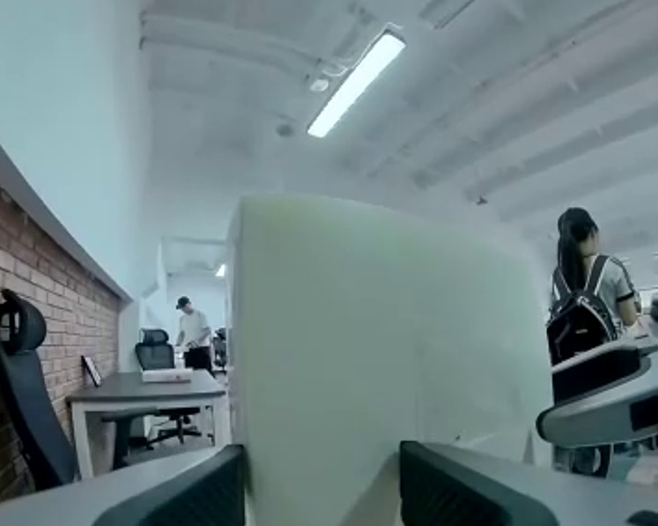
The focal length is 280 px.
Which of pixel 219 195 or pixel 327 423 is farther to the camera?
pixel 219 195

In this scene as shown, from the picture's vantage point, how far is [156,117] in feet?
7.730

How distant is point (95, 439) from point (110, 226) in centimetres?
126.7

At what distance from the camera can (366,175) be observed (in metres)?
4.236

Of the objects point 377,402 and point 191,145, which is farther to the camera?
point 191,145

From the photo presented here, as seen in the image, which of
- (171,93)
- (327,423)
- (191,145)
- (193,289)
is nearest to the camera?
(327,423)

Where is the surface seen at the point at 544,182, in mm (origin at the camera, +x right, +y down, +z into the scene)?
(3645, -1505, 4187)

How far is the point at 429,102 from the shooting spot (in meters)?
2.897

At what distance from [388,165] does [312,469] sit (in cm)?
439.6

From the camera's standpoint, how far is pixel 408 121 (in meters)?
3.210

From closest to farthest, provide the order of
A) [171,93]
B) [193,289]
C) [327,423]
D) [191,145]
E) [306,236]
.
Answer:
[327,423]
[306,236]
[171,93]
[191,145]
[193,289]

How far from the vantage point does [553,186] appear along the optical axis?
167.29 inches

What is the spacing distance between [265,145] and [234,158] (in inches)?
15.87

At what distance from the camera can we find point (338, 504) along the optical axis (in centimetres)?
7.7

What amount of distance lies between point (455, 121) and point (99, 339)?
406.2 centimetres

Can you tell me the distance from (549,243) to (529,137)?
3.489 m

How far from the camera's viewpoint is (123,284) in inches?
72.85

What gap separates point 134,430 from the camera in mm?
1942

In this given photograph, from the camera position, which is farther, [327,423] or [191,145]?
[191,145]

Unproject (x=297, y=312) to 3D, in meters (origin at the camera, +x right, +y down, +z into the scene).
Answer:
(-0.011, 0.018, 0.099)

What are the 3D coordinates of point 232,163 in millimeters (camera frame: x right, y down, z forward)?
(-1125, -1201, 3230)

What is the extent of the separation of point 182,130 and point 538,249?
7.053m

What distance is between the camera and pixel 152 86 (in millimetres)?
1992
